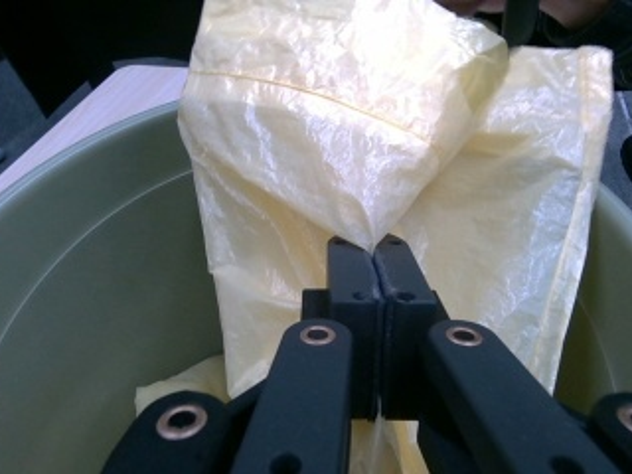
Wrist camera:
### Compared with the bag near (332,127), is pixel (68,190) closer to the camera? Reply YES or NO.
NO

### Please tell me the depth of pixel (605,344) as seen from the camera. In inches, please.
4.3 inches from the camera.

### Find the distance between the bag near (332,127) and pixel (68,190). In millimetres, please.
Estimated: 114 millimetres.

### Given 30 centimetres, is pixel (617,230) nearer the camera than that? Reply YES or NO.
YES

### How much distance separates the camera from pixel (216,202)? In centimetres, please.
12.8 centimetres or so.

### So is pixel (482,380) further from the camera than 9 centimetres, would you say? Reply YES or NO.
NO

